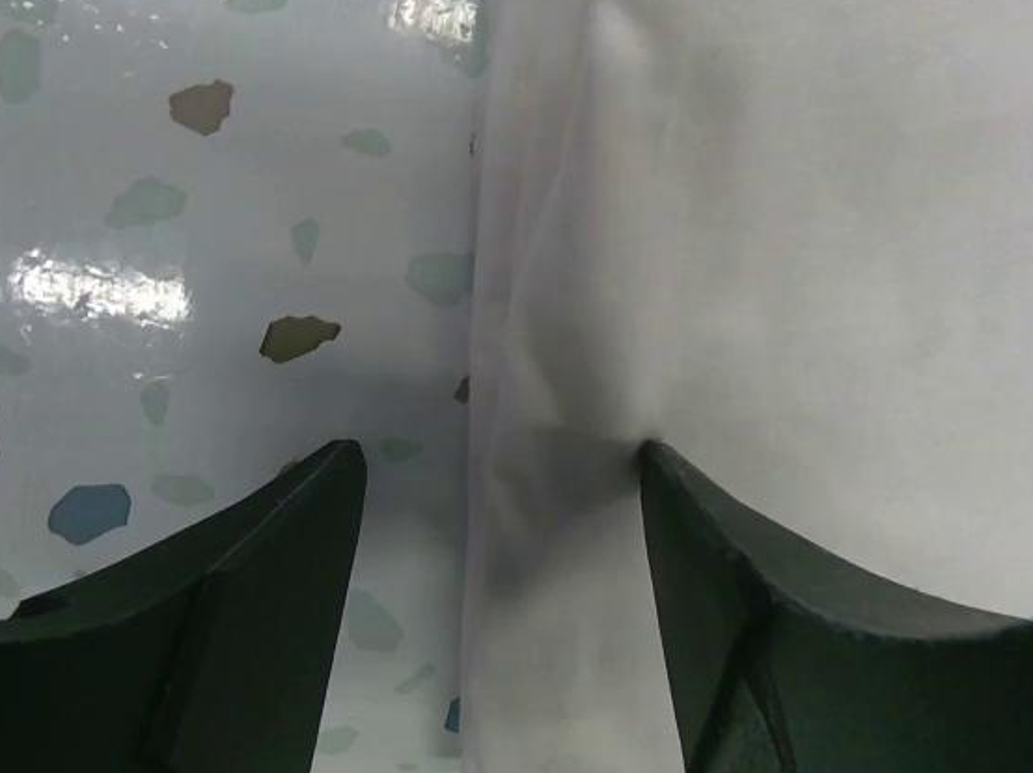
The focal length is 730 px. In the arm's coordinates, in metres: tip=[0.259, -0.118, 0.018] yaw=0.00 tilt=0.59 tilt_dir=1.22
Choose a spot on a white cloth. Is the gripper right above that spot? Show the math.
White cloth: pixel (802, 211)
Where the gripper would land: (499, 457)
Offset right in the image ≈ 0.058 m
Offset up in the image ≈ 0.050 m
Image right, in the arm's axes = (cos(yaw), sin(yaw)) = (cos(0.00), sin(0.00)) = (1.000, 0.000)
Image up, in the arm's axes = (-sin(yaw), cos(yaw)) = (0.000, 1.000)
Move = offset right * image right + offset up * image up = 0.058 * (1.000, 0.000) + 0.050 * (0.000, 1.000) = (0.058, 0.050) m
New position = tip + move = (0.259, -0.118) + (0.058, 0.050) = (0.317, -0.068) m
Length of the move = sqrt(0.058^2 + 0.050^2) = 0.077 m
Lined up (within 0.02 m)? 0.077 >= 0.02, so no
